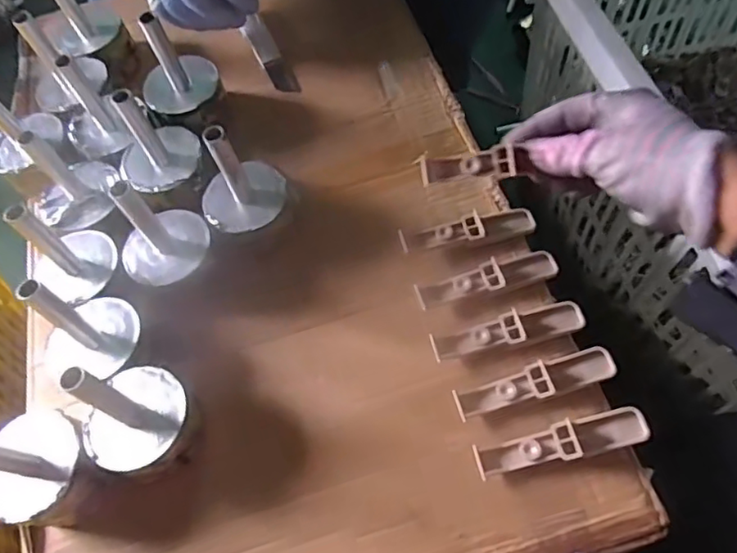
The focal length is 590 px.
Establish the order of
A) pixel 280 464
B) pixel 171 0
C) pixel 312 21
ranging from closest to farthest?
pixel 280 464
pixel 171 0
pixel 312 21

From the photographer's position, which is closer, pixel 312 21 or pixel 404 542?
pixel 404 542

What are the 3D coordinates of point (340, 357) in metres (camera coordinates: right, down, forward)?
(-0.019, 0.055, 0.398)

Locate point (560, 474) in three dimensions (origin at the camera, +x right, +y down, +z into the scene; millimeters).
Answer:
(112, 115, 340)

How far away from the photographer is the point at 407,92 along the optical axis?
501 mm

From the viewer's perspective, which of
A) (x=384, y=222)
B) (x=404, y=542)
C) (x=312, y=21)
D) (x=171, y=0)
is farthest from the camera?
(x=312, y=21)

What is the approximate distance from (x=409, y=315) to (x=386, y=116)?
185 mm

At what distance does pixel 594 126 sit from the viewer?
0.36m

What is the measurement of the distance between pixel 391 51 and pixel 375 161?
0.416ft

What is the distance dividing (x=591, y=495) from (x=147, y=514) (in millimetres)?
262

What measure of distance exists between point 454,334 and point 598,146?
0.14 meters

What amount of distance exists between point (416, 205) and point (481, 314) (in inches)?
4.08

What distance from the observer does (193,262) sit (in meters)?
0.41

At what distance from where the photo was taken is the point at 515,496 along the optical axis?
337mm

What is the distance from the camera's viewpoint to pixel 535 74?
2.331 feet

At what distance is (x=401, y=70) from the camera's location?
51.2cm

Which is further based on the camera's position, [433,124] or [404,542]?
[433,124]

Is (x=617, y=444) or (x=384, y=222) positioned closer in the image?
(x=617, y=444)

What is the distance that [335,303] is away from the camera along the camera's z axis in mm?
416

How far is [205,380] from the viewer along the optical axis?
15.18 inches

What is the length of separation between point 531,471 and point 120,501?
24.8 cm

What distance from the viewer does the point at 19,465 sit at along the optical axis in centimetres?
32.9

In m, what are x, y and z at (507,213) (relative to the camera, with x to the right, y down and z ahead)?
(0.103, -0.047, 0.435)
